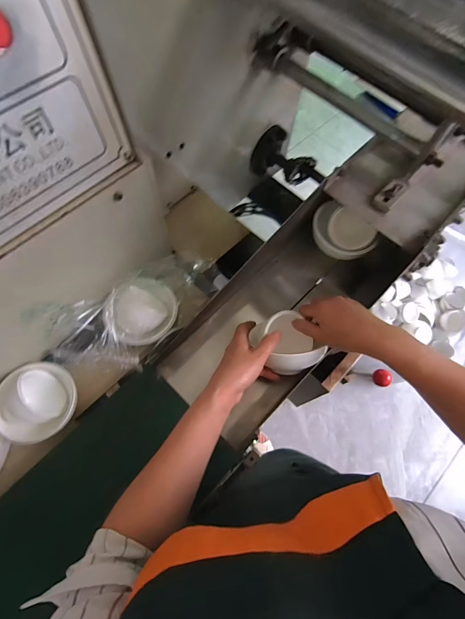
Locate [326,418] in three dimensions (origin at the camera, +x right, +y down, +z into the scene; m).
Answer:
(0.391, 0.455, 1.273)

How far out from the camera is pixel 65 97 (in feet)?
1.029

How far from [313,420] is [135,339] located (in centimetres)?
101.0

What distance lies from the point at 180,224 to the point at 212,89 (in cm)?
22.0

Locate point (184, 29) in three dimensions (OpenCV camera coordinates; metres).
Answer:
(-0.061, -0.358, 0.432)

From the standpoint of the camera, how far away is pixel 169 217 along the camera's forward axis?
0.610 m

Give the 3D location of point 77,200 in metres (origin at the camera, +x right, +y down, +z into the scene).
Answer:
(-0.181, -0.126, 0.380)

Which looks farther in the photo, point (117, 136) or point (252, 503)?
point (252, 503)

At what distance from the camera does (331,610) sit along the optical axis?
6.83 inches

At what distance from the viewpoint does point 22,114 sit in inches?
11.69

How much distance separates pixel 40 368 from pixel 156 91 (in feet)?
1.409

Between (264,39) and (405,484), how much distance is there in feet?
4.809

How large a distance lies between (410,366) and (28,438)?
0.519m

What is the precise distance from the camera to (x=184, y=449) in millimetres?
335

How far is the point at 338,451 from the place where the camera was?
4.054 ft

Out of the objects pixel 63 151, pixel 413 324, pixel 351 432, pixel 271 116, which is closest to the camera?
pixel 63 151

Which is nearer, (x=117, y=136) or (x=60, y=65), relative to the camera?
(x=60, y=65)

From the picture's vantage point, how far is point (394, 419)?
4.256ft

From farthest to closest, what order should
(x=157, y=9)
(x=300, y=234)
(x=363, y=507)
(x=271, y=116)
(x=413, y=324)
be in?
(x=413, y=324), (x=271, y=116), (x=300, y=234), (x=157, y=9), (x=363, y=507)

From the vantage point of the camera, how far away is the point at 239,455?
44.0cm

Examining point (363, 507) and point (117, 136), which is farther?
point (117, 136)

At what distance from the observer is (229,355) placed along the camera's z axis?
405 millimetres

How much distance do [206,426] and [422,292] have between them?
109.5 centimetres
